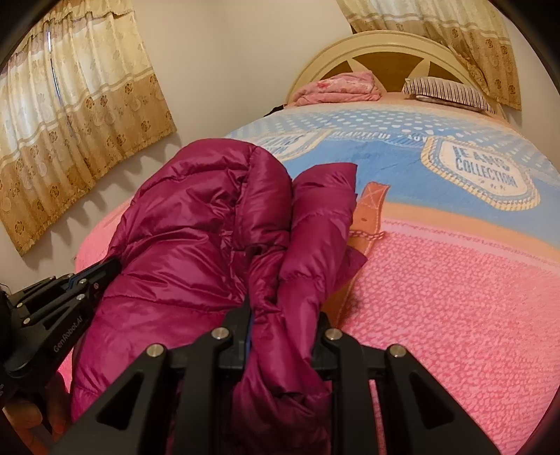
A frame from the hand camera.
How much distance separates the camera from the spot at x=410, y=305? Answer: Roughly 152 mm
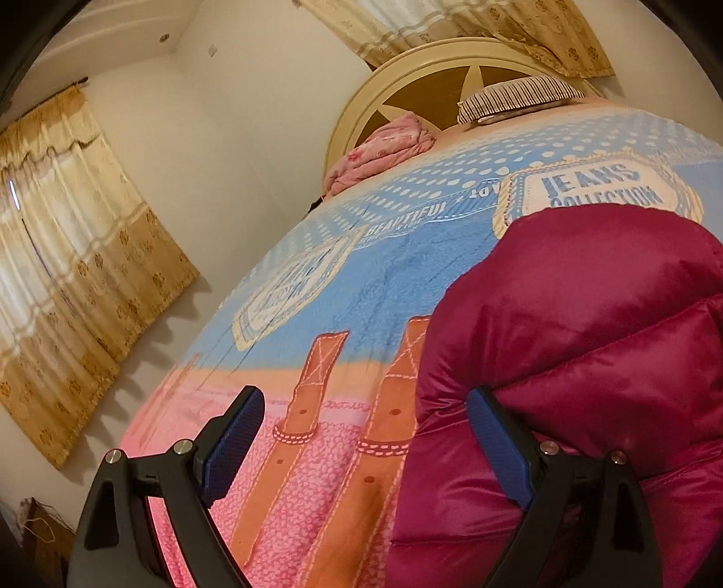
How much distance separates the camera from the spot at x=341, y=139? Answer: Roughly 1525 mm
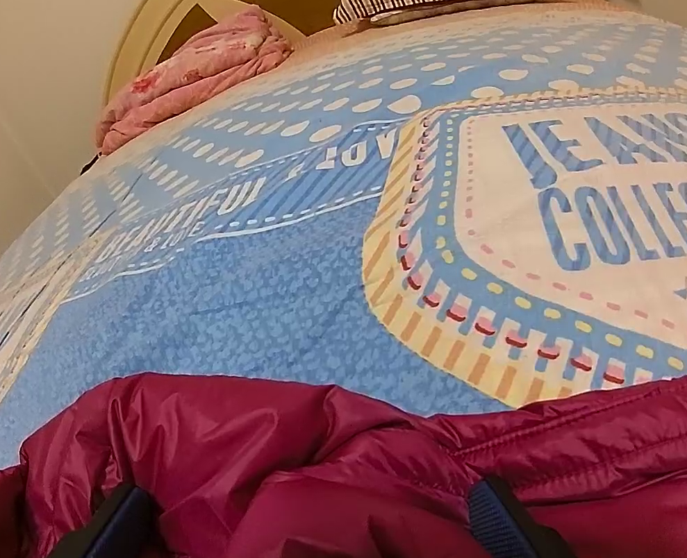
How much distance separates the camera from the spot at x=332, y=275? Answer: Roughly 191 mm
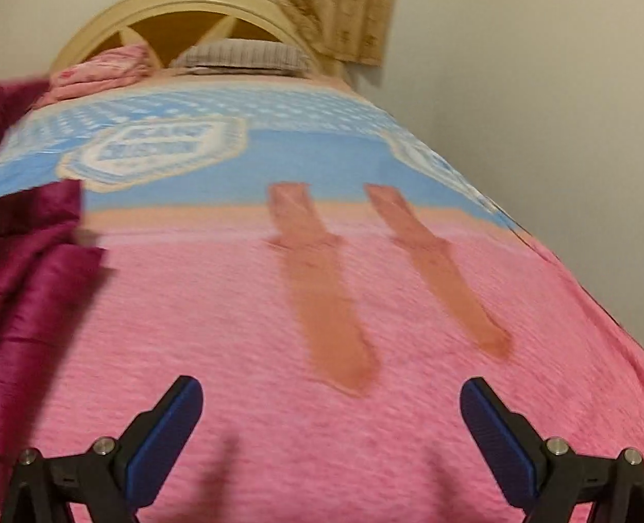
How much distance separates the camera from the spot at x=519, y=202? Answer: Roughly 1158 mm
